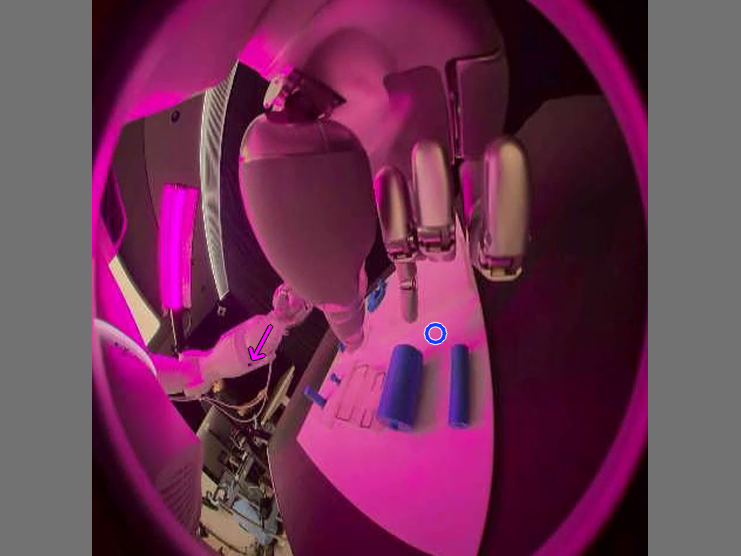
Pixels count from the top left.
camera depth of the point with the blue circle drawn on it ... 162 mm
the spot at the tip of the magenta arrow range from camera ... 375 mm
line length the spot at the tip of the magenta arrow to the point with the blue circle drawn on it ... 492 mm
